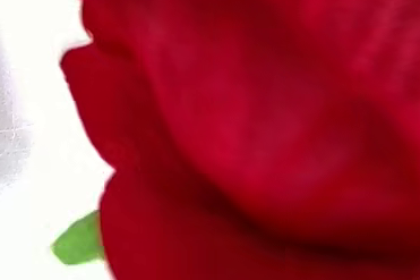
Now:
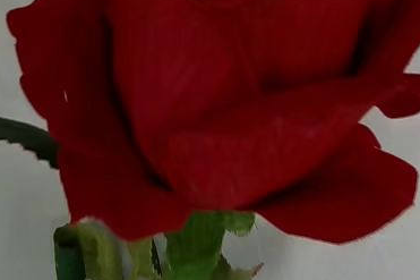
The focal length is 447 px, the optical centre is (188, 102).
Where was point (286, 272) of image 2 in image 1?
out of view
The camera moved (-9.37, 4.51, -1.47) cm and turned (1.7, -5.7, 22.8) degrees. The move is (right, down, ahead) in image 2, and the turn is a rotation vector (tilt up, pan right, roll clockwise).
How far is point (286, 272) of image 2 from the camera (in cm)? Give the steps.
In image 1: out of view, so can't triangulate
Depth by eye ≈ 15.5 cm
